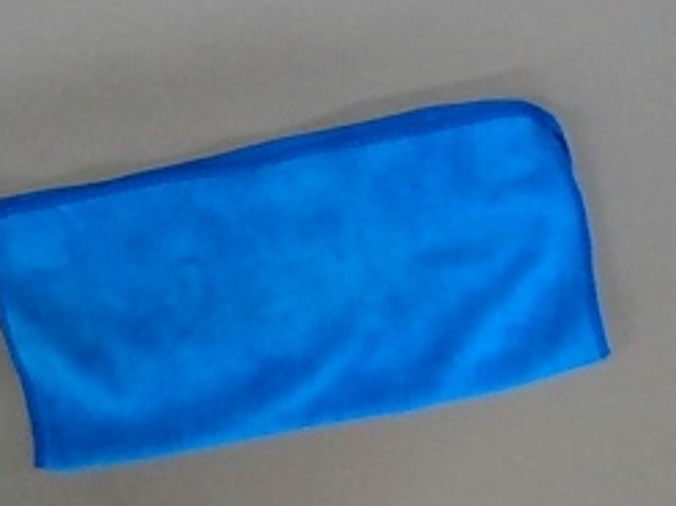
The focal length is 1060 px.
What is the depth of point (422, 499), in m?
0.562
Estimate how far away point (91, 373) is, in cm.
54.4
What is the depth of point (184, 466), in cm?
55.7
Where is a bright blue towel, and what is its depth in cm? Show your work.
Location: (390, 263)
Edge pixels: (4, 327), (587, 229)
Size in the image = √((587 − 4)² + (327 − 229)²) = 591 px
Physical size ≈ 29.6 cm
Distance = focal length × physical size / size in the image = 1060 × 29.6 / 591 = 53.1 cm
